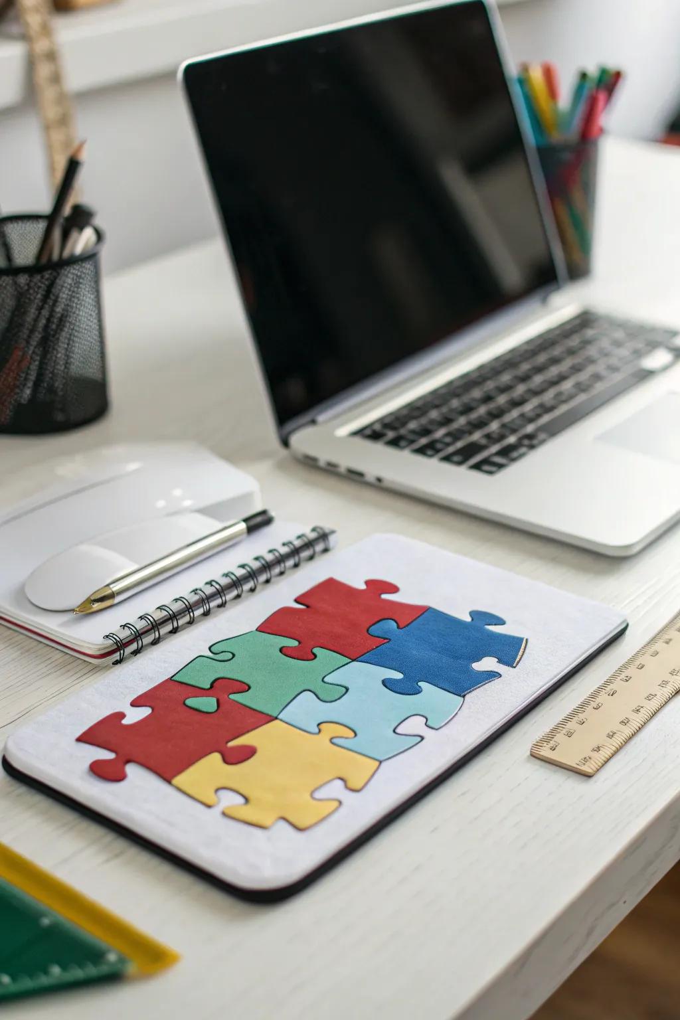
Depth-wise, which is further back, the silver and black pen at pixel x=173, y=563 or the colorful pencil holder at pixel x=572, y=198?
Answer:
the colorful pencil holder
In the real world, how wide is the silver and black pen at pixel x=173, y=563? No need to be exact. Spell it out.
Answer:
eight millimetres
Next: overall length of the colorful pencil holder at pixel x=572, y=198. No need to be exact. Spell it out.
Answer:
eighty-six millimetres
